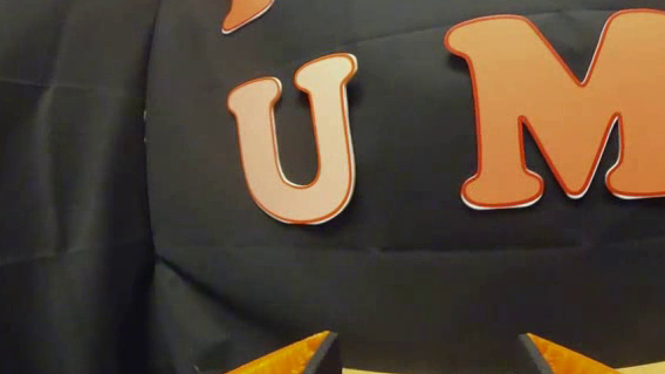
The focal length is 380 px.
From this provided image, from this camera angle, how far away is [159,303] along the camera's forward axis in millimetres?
930

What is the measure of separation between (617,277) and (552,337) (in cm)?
18.6

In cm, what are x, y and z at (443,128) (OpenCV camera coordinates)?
(17.6, -10.9, 57.9)

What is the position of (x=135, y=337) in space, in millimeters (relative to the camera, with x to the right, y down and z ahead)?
(-551, 428, 820)

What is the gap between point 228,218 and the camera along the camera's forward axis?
0.86m

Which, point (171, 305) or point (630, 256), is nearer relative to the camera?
point (630, 256)

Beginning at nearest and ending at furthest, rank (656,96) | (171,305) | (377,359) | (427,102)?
(656,96) → (427,102) → (377,359) → (171,305)

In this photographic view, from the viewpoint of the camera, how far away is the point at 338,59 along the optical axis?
26.10 inches

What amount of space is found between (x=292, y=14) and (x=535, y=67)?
0.51m

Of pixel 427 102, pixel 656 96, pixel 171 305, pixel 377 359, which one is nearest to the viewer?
pixel 656 96

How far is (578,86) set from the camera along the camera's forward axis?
0.44 meters

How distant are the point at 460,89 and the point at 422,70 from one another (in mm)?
77

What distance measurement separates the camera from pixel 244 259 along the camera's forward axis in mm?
848

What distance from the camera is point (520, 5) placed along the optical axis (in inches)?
18.95

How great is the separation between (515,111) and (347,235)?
1.297 feet

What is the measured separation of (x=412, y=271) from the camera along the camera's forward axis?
0.65 m

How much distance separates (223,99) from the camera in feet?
2.77

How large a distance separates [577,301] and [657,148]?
0.33 m

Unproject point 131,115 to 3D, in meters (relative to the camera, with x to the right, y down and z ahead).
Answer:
(-0.583, -0.219, 0.938)

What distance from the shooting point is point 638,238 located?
16.85 inches

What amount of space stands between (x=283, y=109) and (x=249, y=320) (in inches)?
22.60

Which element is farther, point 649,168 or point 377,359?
point 377,359
